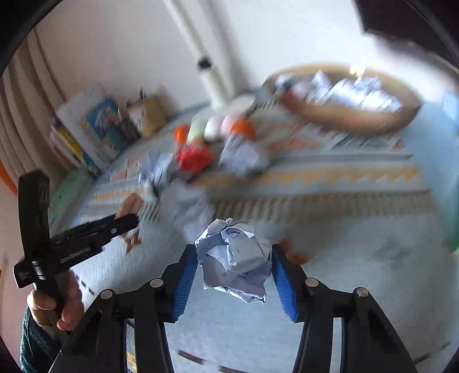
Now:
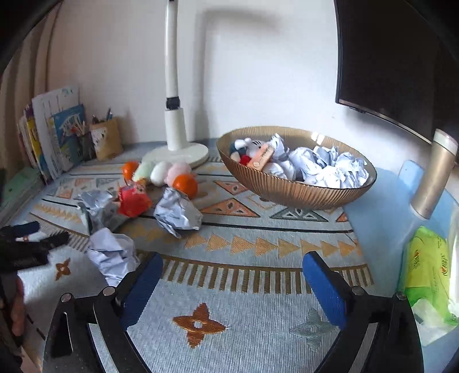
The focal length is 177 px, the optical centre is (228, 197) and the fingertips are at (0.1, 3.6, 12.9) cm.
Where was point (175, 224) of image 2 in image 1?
[246, 164]
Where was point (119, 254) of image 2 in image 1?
[195, 203]
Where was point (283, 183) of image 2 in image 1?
[339, 111]
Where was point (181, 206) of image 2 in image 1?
[247, 146]
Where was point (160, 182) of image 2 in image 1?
[215, 136]
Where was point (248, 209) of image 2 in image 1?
[309, 144]
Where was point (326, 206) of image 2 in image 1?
[381, 130]
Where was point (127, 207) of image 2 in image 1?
[190, 163]
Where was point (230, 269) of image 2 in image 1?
[307, 199]
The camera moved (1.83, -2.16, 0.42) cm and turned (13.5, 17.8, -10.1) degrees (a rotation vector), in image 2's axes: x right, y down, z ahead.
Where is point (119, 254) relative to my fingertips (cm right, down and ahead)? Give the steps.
In image 1: (195, 203)
Lens distortion: too large to triangulate
Depth ≈ 14.0 cm
Right of the camera ≈ -10.5 cm
Down from the camera ≈ 5.5 cm
From the fingertips = (right, down, depth) − fingertips = (-10.5, 5.5, 14.0) − (0.1, 3.6, 12.9) = (-10.6, 1.9, 1.1) cm
Between the fingers? no
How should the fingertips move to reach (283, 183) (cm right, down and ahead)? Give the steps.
In image 1: (339, 111)
Lens distortion: too large to triangulate
Depth ≈ 18.7 cm
Right of the camera ≈ 6.1 cm
Down from the camera ≈ -1.6 cm
From the fingertips = (right, down, depth) − fingertips = (6.1, -1.6, 18.7) − (0.1, 3.6, 12.9) = (6.0, -5.2, 5.8) cm
Between the fingers? no
